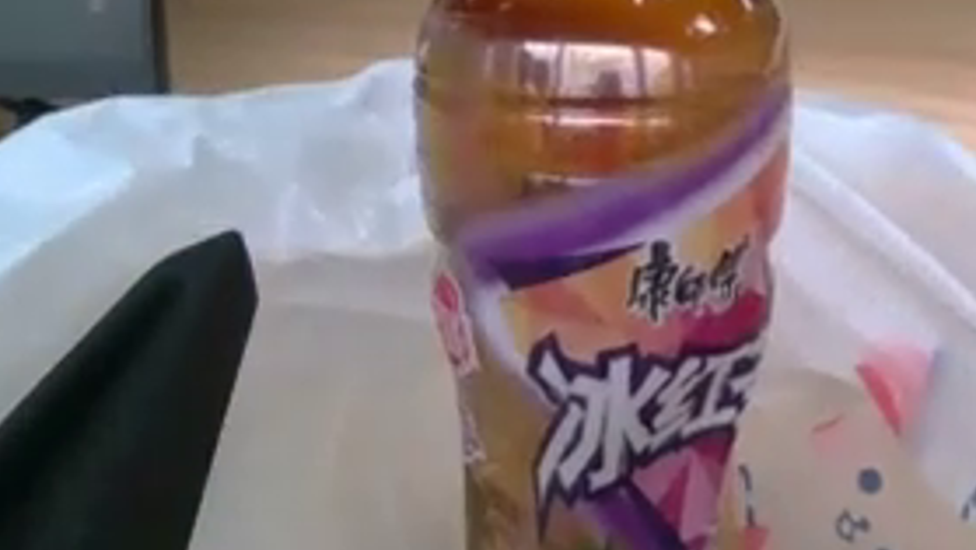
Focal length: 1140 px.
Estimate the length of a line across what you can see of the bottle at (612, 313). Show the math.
Physical size ≈ 5.2 cm
Endpoints: (435, 313), (767, 313)
Size in pixels = 767 - 435 = 332 px
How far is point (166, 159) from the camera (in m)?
0.213
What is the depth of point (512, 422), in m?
0.177
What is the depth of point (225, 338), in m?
0.114
